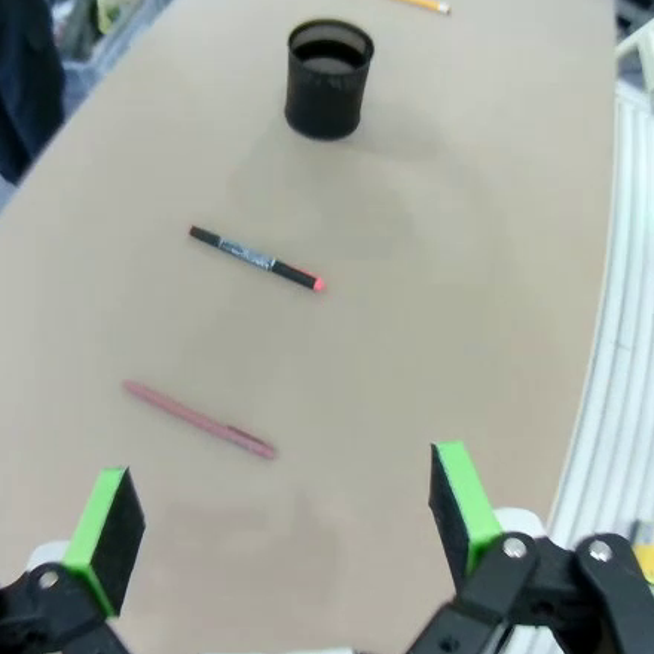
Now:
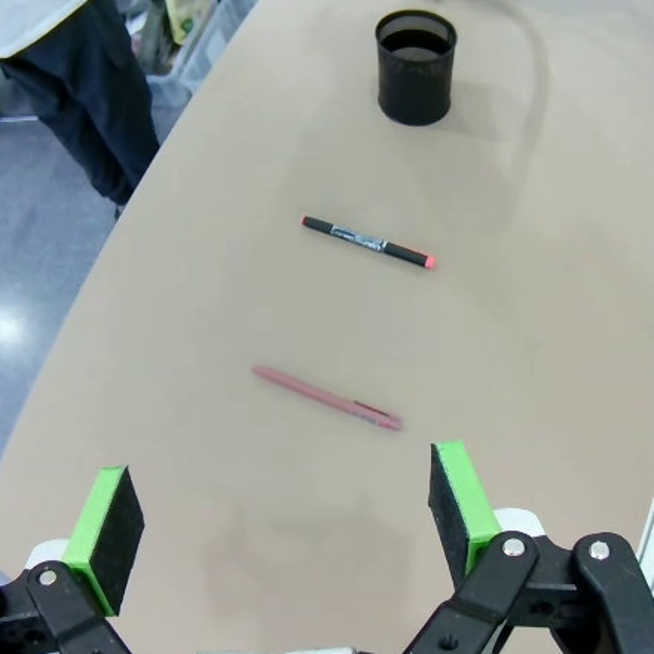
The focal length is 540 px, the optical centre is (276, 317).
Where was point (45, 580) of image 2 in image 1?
on the gripper
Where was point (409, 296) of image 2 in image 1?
[294, 319]
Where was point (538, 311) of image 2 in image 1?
[430, 343]
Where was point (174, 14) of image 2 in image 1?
[103, 2]
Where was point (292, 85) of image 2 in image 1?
[198, 86]
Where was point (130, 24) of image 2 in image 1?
[56, 8]
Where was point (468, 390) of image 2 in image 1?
[350, 421]
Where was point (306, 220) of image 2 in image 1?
[194, 230]
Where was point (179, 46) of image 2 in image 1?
[102, 35]
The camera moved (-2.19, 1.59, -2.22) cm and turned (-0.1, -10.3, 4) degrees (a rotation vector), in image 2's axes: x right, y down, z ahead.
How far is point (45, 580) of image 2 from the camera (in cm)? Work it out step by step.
In image 1: it moves with the camera, so can't triangulate
Estimated depth ≈ 9.4 cm
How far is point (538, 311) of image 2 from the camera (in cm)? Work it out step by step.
In image 1: (430, 343)
Lens distortion: too large to triangulate
Estimated depth ≈ 45.7 cm
